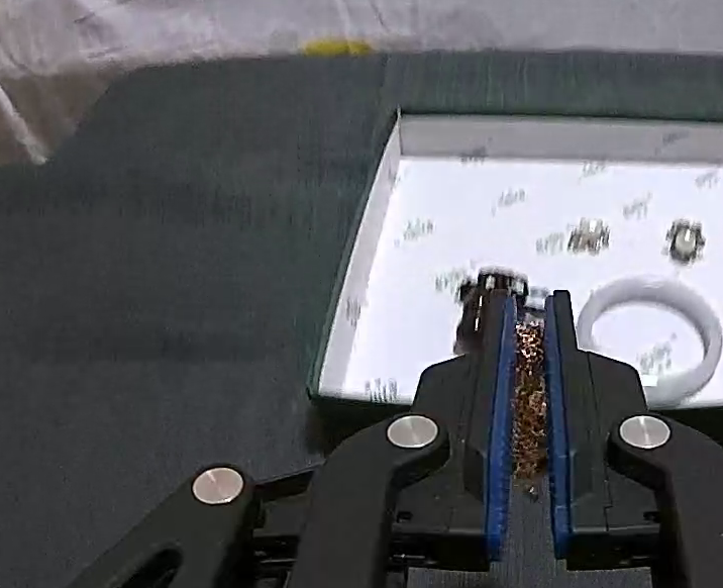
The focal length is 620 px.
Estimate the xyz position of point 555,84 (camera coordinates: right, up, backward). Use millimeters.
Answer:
(157, 171, -471)

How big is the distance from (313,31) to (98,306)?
365 mm

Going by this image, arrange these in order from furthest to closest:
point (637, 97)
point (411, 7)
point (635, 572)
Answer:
point (411, 7), point (637, 97), point (635, 572)

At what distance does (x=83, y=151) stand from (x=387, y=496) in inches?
19.00

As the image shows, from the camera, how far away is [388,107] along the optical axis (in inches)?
18.81

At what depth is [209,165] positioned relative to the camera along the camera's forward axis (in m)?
0.418

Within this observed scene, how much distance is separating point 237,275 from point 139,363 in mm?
74

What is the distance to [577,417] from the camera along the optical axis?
0.273 ft

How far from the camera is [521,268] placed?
0.313 m

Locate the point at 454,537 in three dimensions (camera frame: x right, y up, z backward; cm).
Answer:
(0.9, -2.9, -6.9)

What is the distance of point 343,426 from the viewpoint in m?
0.254

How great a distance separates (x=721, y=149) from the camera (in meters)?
0.337

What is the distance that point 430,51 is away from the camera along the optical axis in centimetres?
53.8

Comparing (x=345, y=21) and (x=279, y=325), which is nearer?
(x=279, y=325)

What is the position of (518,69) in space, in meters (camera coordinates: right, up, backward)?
(0.132, 0.192, -0.496)

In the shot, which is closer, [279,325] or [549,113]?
[279,325]

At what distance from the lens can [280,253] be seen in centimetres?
34.6

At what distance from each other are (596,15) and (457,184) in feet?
0.899

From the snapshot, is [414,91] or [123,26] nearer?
[414,91]

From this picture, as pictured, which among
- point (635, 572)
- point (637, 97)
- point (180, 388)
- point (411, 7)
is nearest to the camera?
point (635, 572)

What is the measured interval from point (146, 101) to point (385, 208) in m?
0.307

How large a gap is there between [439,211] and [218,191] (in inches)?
5.64

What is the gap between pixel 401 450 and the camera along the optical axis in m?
0.079
